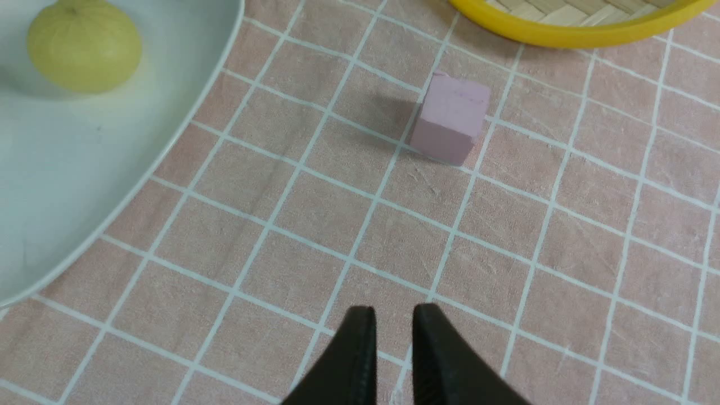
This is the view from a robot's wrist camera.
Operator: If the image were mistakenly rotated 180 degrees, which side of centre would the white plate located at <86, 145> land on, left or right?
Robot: Right.
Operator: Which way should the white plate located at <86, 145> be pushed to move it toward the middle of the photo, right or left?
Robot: Right.
